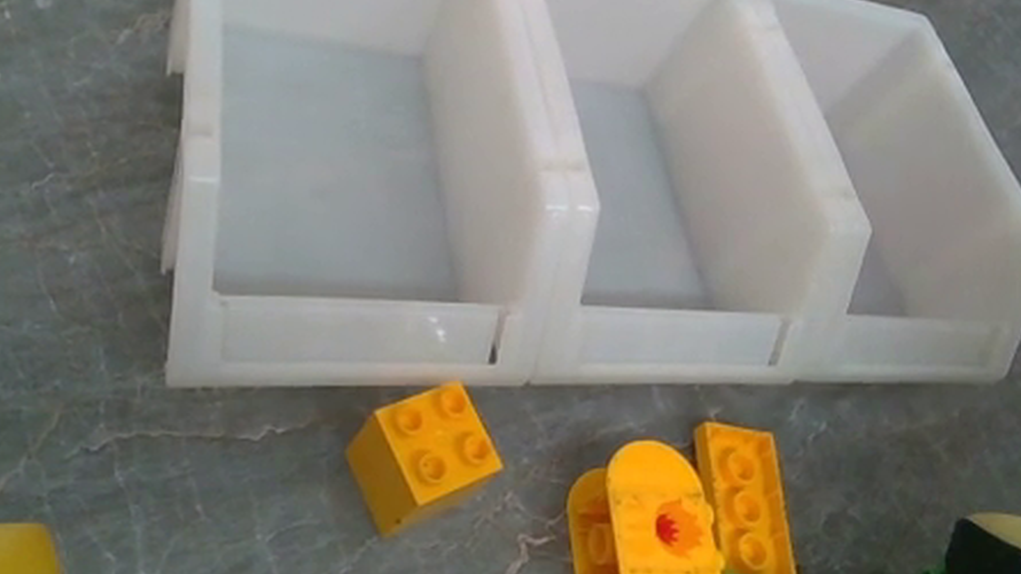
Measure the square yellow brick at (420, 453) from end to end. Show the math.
Actual size: about 4.7 cm
Edge pixels: (358, 484), (482, 424)
Apparent size = sqrt((482 - 358)^2 + (484 - 424)^2) = 138 px
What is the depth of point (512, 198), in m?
0.313
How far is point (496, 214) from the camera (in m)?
0.324
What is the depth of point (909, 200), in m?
0.452
